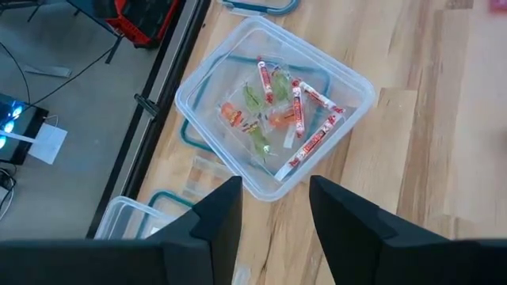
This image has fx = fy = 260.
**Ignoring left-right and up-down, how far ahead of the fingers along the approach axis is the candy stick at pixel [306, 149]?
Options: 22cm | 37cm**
22cm

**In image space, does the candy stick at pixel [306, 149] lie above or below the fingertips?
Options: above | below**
above

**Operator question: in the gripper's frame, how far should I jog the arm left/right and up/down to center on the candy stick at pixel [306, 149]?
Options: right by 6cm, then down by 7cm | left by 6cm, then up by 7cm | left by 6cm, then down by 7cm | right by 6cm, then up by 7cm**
right by 6cm, then down by 7cm

